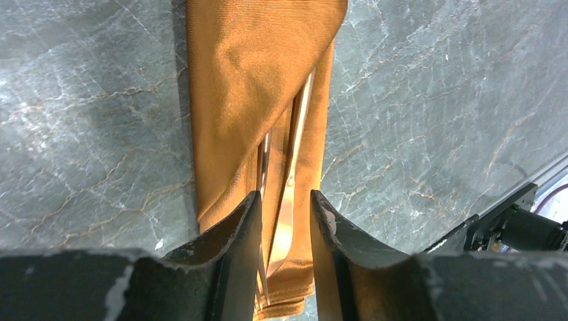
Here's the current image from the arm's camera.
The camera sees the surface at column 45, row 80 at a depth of 12 cm.
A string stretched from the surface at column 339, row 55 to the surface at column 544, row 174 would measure 55 cm.
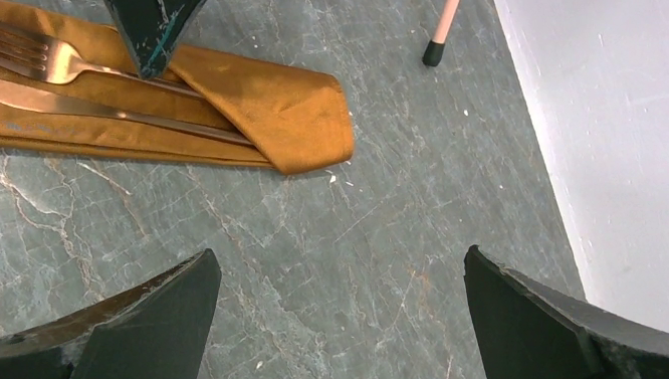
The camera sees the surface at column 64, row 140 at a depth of 25 cm.
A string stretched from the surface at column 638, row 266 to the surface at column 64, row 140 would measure 63 cm.
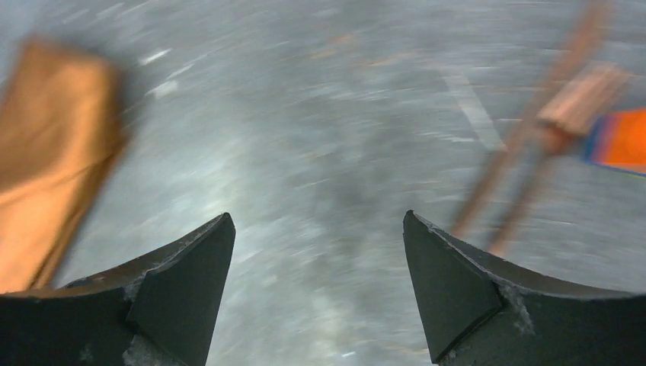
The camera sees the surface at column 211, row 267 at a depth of 11 cm.
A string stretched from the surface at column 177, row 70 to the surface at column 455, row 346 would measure 24 cm.
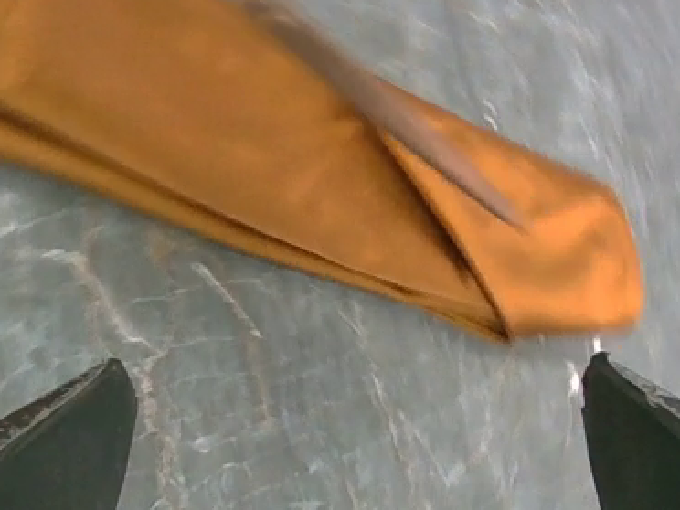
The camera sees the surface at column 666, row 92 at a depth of 45 cm.
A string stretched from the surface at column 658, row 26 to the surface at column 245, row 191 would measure 33 cm.
